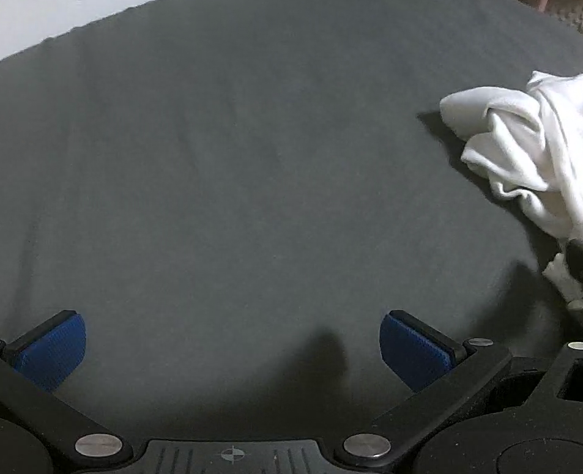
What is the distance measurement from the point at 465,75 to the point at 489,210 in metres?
0.15

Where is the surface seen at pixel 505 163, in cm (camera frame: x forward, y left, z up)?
(24.9, -12.7, 4.1)

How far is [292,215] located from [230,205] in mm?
28

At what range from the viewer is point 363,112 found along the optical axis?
275mm

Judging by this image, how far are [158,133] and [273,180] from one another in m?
0.07

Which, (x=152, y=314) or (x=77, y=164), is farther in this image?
(x=77, y=164)

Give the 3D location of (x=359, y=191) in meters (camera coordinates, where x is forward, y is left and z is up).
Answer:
(0.227, -0.034, 0.022)

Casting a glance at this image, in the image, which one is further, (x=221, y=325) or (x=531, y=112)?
(x=531, y=112)

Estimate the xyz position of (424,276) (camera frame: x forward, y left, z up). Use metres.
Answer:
(0.198, -0.059, -0.017)

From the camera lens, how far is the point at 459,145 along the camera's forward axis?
0.882ft

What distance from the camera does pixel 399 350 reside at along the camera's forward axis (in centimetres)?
12.8

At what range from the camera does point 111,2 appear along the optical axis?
364 millimetres

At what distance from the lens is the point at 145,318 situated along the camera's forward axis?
0.17 metres

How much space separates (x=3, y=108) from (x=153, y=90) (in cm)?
9.5

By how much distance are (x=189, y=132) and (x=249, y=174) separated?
0.146 feet

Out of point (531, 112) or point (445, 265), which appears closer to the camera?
point (445, 265)

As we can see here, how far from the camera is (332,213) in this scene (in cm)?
21.4

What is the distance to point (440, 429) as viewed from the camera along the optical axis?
0.07 m

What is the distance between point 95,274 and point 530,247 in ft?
0.69

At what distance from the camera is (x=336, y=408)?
6.10 inches

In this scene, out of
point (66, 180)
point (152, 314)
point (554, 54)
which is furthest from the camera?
point (554, 54)

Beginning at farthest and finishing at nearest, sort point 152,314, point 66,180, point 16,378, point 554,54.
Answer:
point 554,54 > point 66,180 > point 152,314 > point 16,378

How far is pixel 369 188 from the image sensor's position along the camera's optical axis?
9.03 inches
